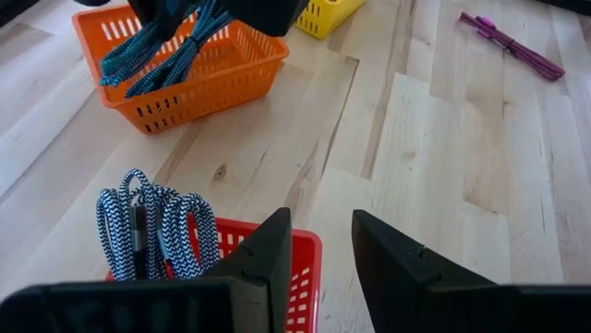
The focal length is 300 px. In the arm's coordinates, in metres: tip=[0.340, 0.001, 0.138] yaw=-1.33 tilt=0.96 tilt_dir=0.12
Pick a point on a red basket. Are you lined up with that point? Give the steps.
Red basket: pixel (305, 272)
Where the gripper would land if it went straight down: (282, 297)
Offset right in the image ≈ 0.007 m
Offset up in the image ≈ 0.004 m
Image right, in the arm's axes = (cos(yaw), sin(yaw)) = (cos(-1.33), sin(-1.33)) = (0.238, -0.971)
Image up, in the arm's axes = (-sin(yaw), cos(yaw)) = (0.971, 0.238)
Move = offset right · image right + offset up · image up = 0.007 · (0.238, -0.971) + 0.004 · (0.971, 0.238) = (0.006, -0.006) m
Target = tip + move = (0.340, 0.001) + (0.006, -0.006) = (0.346, -0.005) m
Distance to move = √(0.006² + (-0.006)²) = 0.008 m
Lined up (within 0.02 m)? 0.008 < 0.02, so yes
